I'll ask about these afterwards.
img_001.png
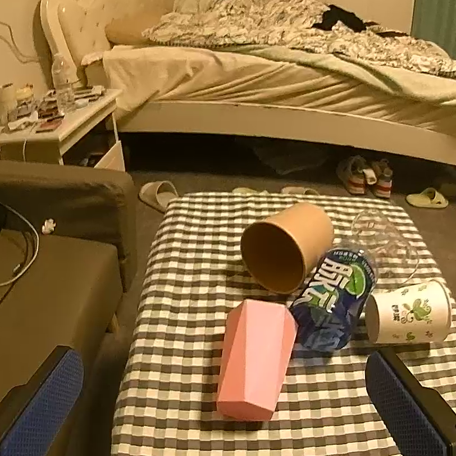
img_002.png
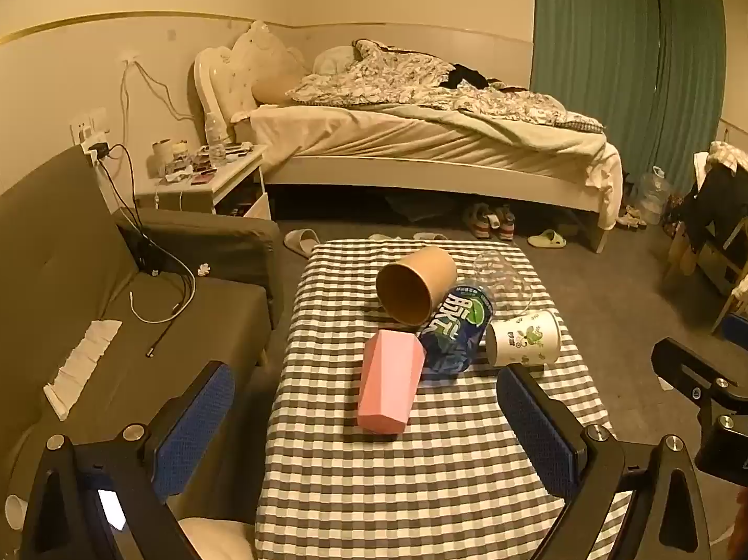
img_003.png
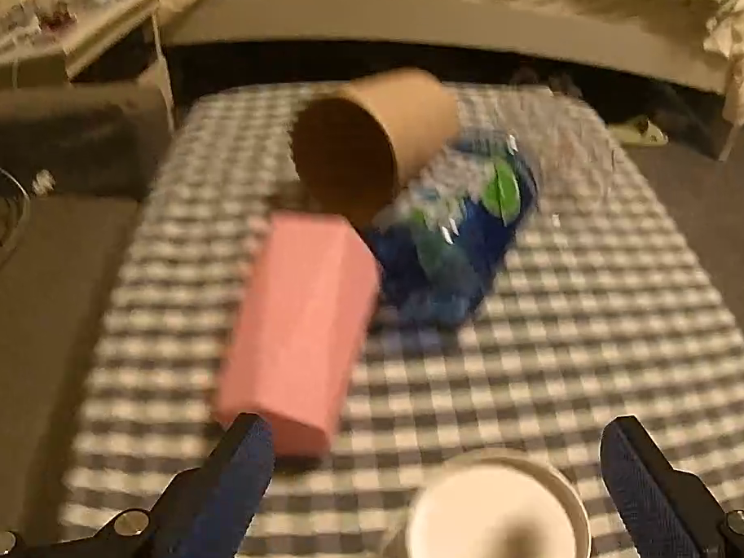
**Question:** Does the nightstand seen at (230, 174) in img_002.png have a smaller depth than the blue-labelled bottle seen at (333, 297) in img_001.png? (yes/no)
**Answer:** no

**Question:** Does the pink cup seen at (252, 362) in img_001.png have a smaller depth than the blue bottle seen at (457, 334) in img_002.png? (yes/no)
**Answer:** yes

